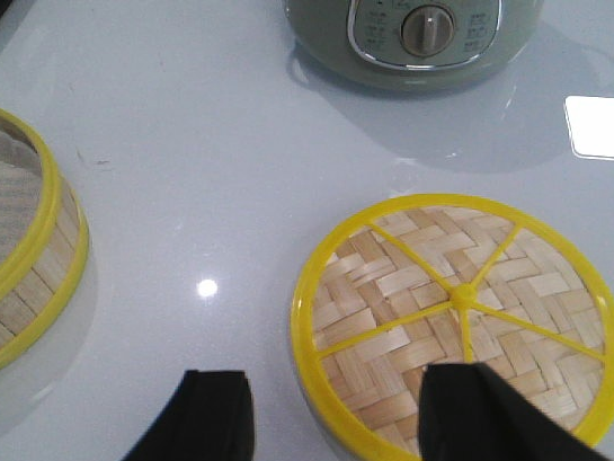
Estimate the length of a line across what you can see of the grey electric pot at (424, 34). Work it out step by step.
Physical span: about 19.6 cm
Opposite edges: (304, 45), (524, 45)
Span in pixels = 524 - 304 = 220 px
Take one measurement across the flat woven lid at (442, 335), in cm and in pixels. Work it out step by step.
Physical span: about 22.2 cm
Opposite edges: (297, 371), (611, 294)
Span in pixels = sqrt((611 - 297)^2 + (371 - 294)^2) = 323 px
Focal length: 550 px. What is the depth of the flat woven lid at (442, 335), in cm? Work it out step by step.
Depth = focal length * physical span / span in pixels = 550 * 22.2 / 323 = 37.8 cm
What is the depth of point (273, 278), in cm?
41.1
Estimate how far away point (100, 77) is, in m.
0.532
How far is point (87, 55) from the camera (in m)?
0.549
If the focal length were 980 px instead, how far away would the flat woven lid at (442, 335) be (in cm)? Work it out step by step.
Depth = focal length * physical span / span in pixels = 980 * 22.2 / 323 = 67.4 cm
